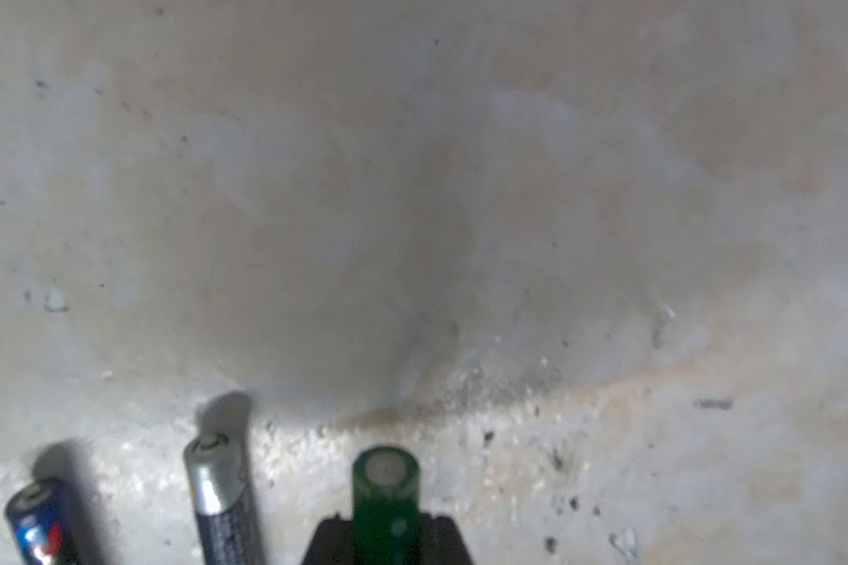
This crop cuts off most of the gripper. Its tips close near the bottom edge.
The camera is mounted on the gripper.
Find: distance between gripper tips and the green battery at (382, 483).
2.1 centimetres.
